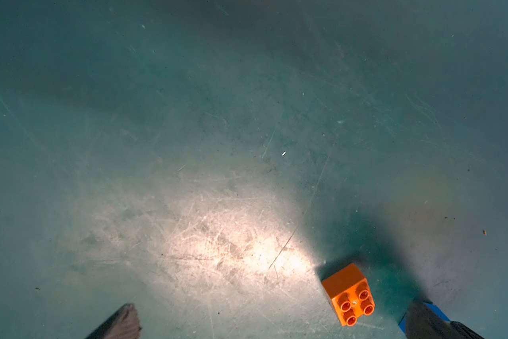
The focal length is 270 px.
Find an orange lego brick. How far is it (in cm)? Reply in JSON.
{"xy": [346, 287], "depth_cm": 20.7}
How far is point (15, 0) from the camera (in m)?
0.126
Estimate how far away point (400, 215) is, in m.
0.224
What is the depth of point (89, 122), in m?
0.147
